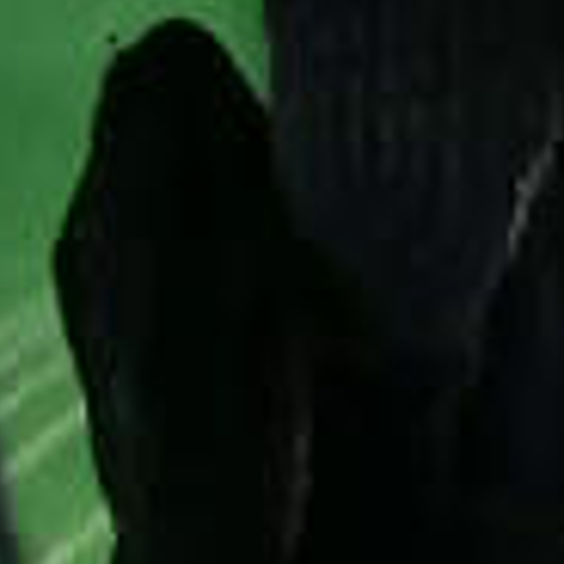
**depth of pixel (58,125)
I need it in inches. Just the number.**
45.8

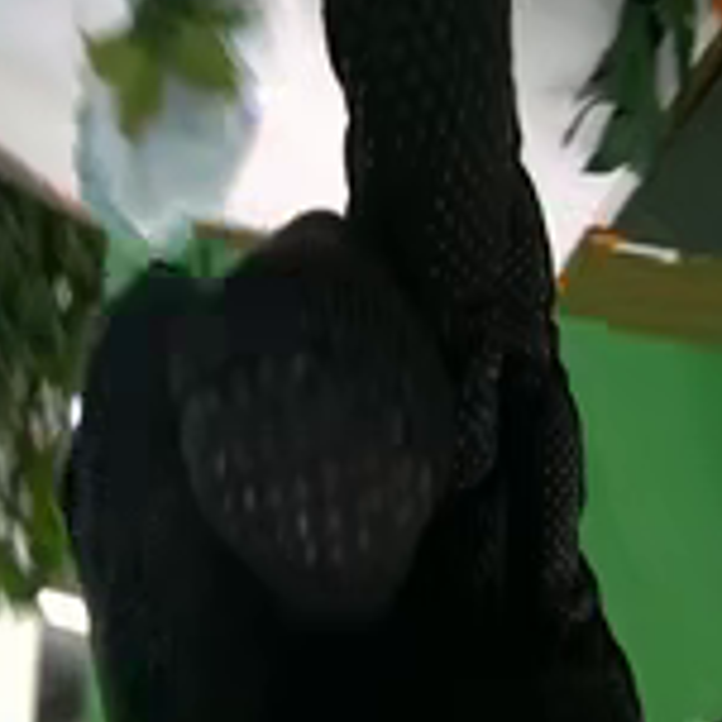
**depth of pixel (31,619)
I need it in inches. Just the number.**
111.1

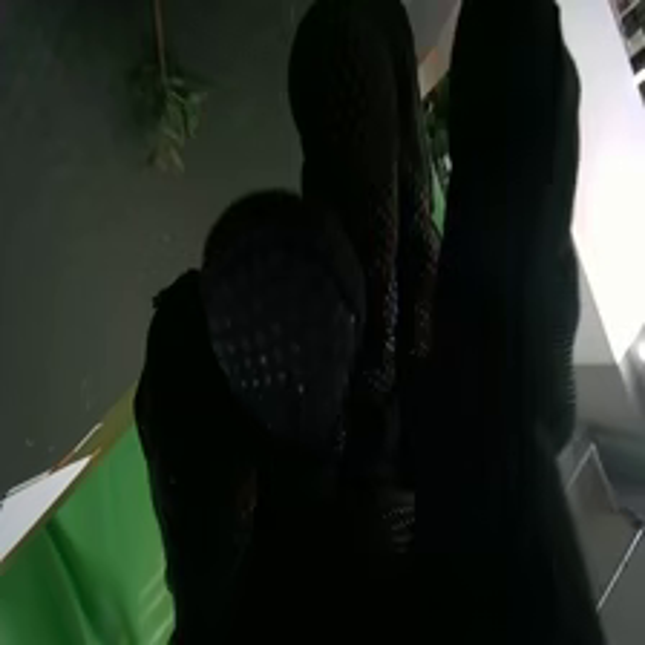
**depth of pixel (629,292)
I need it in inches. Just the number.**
86.6

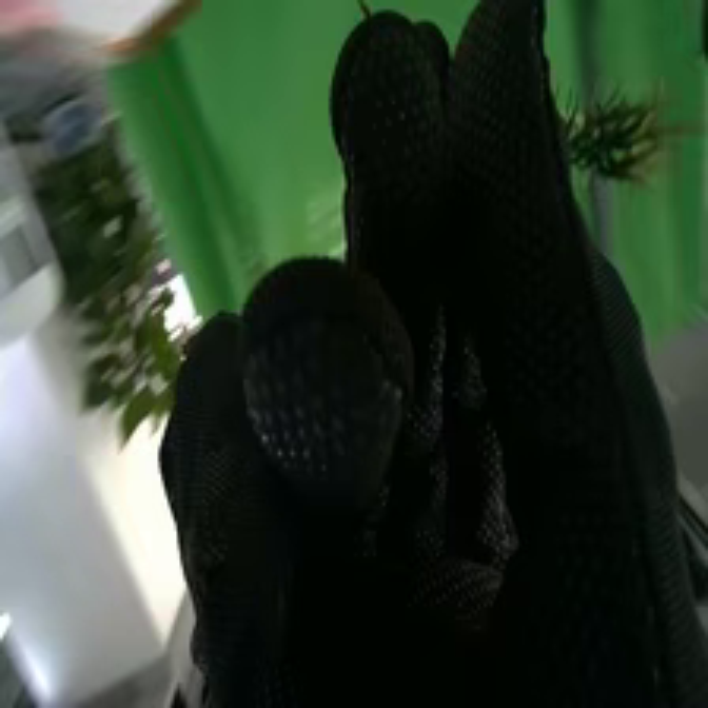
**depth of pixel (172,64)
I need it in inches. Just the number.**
50.6

